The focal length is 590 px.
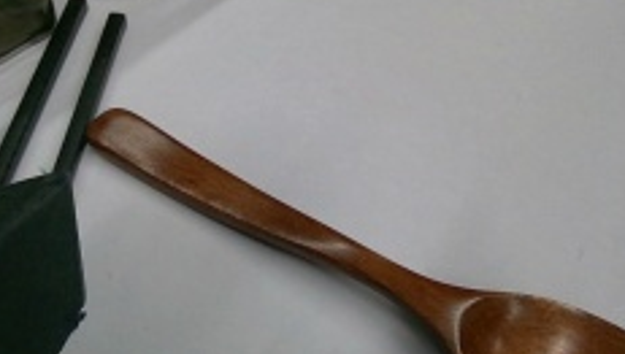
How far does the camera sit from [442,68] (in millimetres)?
220

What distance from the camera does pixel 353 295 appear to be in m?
0.157

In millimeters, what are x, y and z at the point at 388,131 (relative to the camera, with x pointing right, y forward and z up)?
(25, 196, 16)

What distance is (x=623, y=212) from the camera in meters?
0.187

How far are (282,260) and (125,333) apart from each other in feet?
0.143

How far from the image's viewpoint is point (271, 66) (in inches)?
8.19

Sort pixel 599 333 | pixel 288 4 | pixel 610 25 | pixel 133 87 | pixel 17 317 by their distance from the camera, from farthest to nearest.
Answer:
pixel 610 25 → pixel 288 4 → pixel 133 87 → pixel 599 333 → pixel 17 317

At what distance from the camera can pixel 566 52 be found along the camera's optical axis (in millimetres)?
236

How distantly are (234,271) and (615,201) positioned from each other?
0.408ft

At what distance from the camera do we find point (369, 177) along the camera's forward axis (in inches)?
7.18

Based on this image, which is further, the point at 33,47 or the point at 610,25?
the point at 610,25

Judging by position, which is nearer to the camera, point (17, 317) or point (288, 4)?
point (17, 317)

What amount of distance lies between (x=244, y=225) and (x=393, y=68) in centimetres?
9.1

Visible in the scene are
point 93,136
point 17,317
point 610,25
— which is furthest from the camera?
point 610,25

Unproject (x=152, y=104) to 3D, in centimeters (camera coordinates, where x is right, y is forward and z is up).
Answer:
(-5.2, 19.0, 2.4)

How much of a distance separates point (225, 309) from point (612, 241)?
0.118 meters

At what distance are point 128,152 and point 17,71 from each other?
0.186ft

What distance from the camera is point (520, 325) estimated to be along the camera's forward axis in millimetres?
145

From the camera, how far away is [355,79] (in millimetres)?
210

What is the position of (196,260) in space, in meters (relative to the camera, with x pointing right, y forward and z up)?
(-0.031, 0.157, -0.022)

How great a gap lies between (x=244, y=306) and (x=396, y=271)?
0.130ft

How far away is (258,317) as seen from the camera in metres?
0.150

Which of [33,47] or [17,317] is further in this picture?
[33,47]
